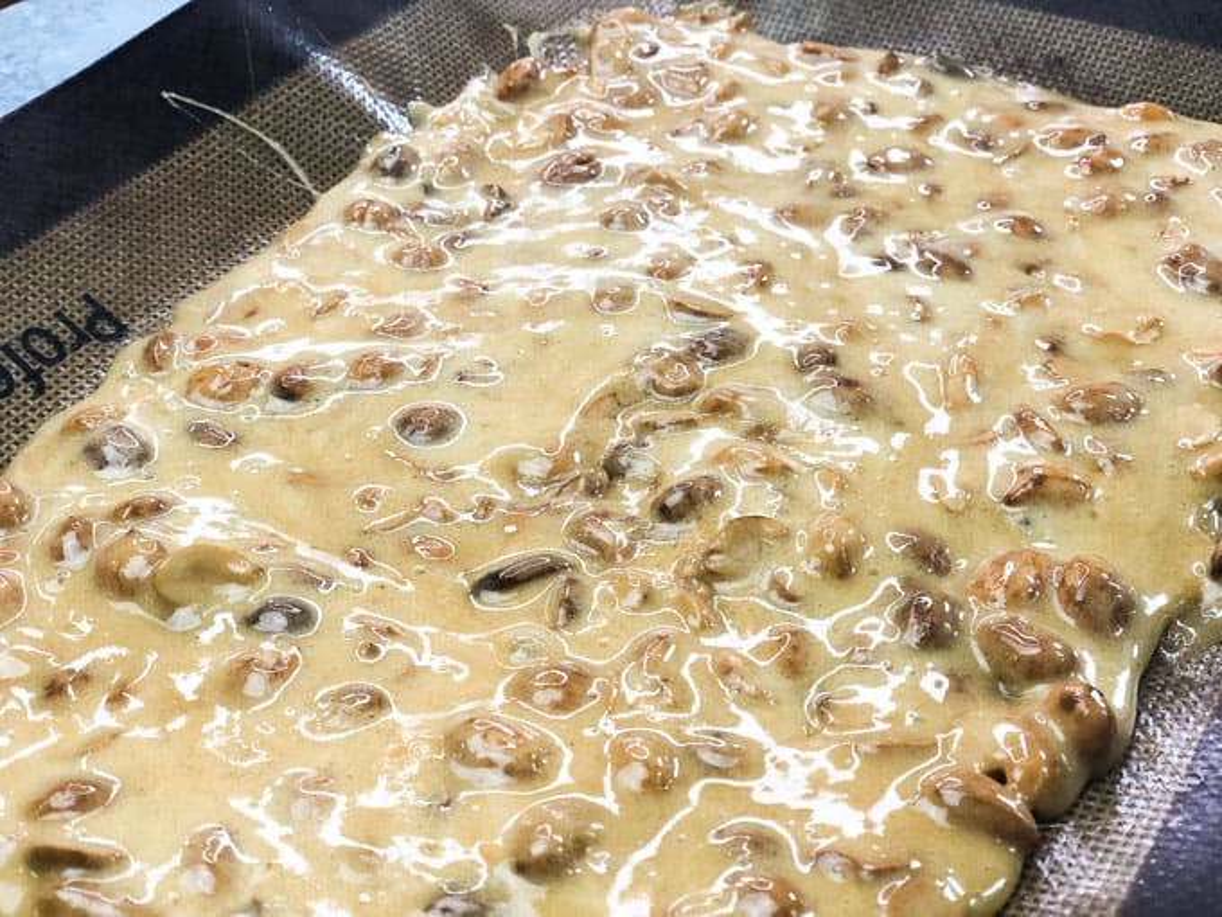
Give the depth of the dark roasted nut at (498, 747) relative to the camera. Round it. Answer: 11 in
